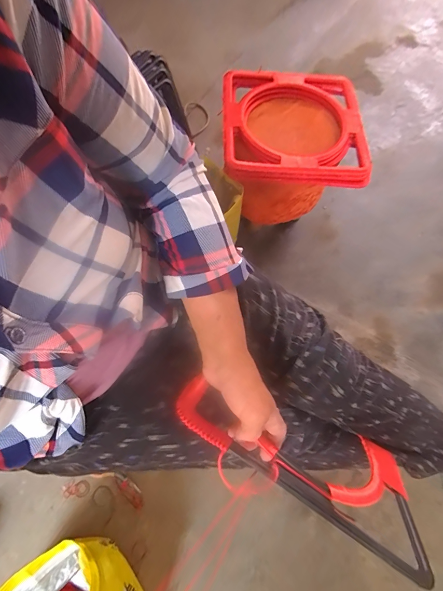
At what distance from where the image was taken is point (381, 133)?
3.809 ft

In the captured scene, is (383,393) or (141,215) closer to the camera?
(141,215)

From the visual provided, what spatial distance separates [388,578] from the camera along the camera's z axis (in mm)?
597

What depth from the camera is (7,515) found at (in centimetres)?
60.6

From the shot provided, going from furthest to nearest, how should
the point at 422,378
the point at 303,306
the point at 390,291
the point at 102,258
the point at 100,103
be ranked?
the point at 390,291
the point at 422,378
the point at 303,306
the point at 102,258
the point at 100,103

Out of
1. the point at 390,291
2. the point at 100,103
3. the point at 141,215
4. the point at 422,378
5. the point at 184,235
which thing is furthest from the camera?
the point at 390,291

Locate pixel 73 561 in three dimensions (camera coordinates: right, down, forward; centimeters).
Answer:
(-22.6, 40.5, 46.4)

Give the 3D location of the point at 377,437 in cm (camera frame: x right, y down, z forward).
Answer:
(24.9, 22.5, 48.4)

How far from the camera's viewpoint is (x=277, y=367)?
0.422 metres

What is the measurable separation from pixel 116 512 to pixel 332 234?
0.911 metres

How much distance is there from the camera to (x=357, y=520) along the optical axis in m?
0.614

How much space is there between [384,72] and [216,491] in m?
1.731

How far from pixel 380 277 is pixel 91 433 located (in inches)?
33.31

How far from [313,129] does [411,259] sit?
0.484 m

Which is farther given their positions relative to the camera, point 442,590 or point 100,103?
point 442,590

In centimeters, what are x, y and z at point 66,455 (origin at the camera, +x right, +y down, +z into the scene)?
(-17.0, 17.5, 33.3)

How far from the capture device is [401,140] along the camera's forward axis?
3.837 ft

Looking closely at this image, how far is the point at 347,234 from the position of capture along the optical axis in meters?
0.965

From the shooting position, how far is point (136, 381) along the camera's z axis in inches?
13.70

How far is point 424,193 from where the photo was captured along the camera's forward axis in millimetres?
989

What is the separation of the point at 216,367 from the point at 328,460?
1.014 feet

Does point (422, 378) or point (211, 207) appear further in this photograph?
point (422, 378)

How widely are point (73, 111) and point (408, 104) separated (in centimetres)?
146.2
